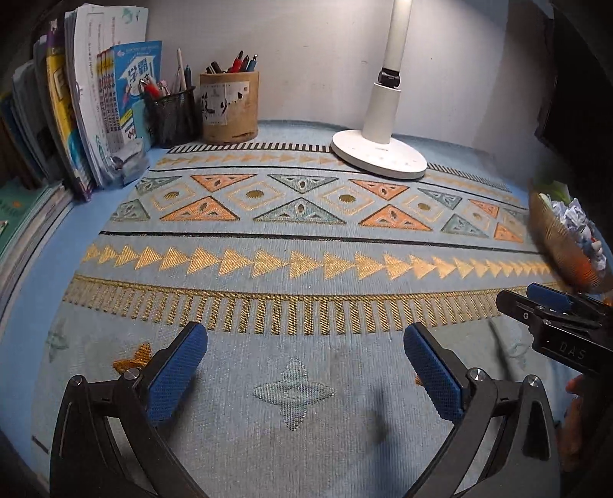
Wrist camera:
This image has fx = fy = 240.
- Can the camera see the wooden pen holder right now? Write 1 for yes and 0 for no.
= 1
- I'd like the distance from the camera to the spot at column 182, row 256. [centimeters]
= 17.7
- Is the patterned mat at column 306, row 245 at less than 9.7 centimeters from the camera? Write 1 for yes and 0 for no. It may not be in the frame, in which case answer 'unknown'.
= 0
